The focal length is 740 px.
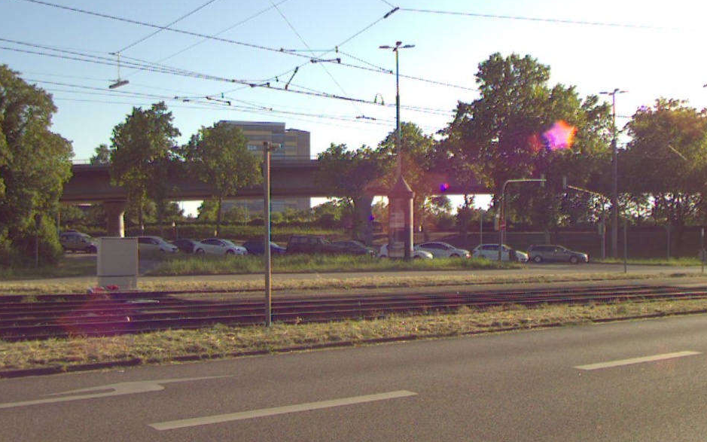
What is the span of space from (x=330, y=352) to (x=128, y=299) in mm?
10383

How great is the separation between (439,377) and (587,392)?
150 cm

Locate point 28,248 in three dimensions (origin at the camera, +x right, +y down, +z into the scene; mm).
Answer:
(-18951, 1546, 41790)

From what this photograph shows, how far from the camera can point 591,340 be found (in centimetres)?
1187

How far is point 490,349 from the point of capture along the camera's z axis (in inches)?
420

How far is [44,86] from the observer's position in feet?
136

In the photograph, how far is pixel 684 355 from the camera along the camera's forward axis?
10.3 metres

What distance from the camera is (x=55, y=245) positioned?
44.1 meters

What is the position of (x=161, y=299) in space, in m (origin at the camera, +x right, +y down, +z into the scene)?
(-4.67, 1.83, 17.59)

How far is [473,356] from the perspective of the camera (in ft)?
32.5

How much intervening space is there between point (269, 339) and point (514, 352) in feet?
11.4

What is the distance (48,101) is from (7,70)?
9.02 ft

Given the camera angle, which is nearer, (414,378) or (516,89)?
(414,378)

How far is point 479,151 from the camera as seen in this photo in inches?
2582

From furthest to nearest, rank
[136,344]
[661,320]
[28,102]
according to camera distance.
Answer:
[28,102] > [661,320] > [136,344]

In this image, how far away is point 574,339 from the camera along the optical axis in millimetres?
11940

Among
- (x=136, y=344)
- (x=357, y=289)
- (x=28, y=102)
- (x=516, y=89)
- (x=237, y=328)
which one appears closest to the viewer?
(x=136, y=344)

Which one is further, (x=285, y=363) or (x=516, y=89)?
(x=516, y=89)

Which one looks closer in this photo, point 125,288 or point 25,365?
point 25,365

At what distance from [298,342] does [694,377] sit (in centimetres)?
515

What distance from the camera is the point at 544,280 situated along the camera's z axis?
28866 millimetres

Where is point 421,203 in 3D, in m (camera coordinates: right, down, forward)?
(6.28, -1.50, 70.87)

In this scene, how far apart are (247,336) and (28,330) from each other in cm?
323
